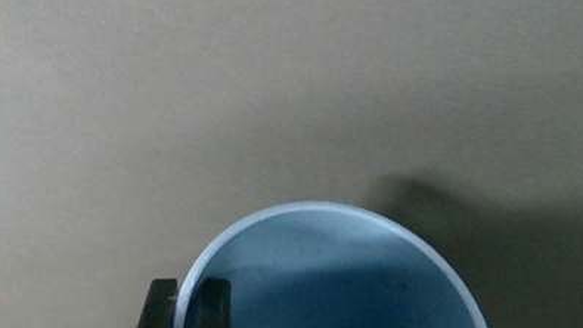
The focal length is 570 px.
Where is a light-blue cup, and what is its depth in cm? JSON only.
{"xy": [326, 277], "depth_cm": 17.7}
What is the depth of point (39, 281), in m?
0.329
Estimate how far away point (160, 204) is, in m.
0.246
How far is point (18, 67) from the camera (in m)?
0.263
